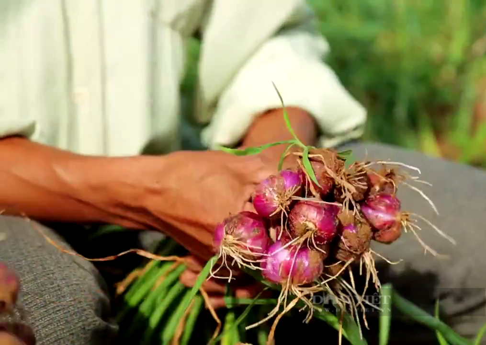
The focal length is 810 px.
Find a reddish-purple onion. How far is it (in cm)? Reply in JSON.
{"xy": [285, 264], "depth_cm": 43.0}
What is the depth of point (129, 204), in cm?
50.5
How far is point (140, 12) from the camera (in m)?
0.57
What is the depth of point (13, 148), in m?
0.52
